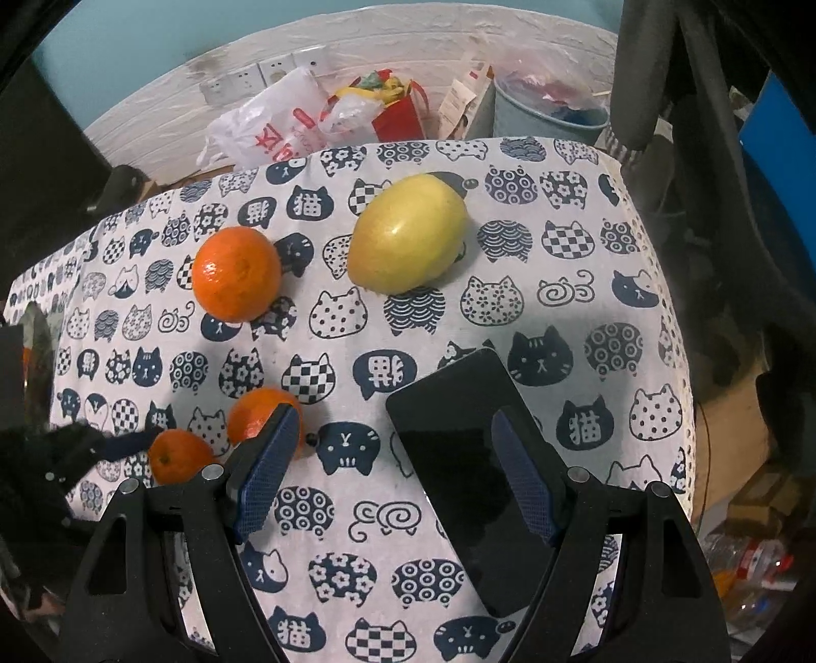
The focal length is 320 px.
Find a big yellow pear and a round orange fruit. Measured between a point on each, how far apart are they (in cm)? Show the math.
Big yellow pear: at (409, 233), depth: about 15.9 cm
Round orange fruit: at (253, 408), depth: about 15.5 cm
Gap in the image plane: about 12.5 cm
Depth gap = 15.9 - 15.5 = 0.4 cm
Distance = sqrt(gap in the image plane^2 + depth gap^2) = sqrt(12.5^2 + 0.4^2) = 12.5 cm
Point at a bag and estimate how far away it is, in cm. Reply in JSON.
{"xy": [276, 125], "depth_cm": 52.4}
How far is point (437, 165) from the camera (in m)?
0.219
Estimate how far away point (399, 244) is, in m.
0.162
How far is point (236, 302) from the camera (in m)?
0.178
